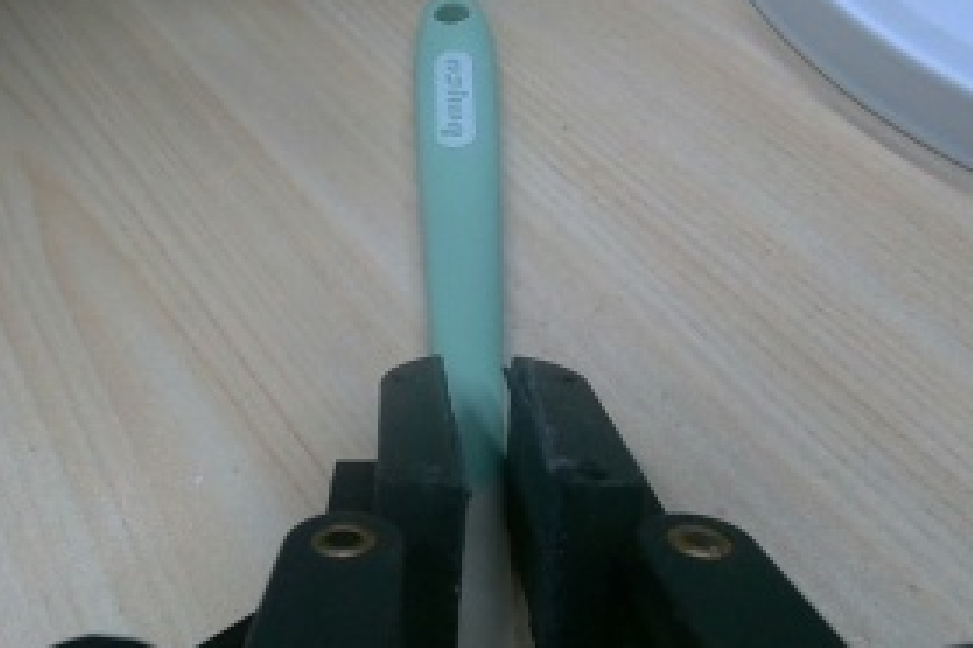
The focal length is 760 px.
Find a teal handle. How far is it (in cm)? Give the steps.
Position in the image: (460, 260)
Opposite edges: (423, 241), (497, 238)
Apparent span = √((497 - 423)² + (241 - 238)²) = 74 px
Real span ≈ 1.2 cm
Depth = focal length · real span / apparent span = 760 · 1.2 / 74 = 12.3 cm
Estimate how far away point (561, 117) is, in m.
0.14
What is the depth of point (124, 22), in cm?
16.8
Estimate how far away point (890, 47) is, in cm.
13.1
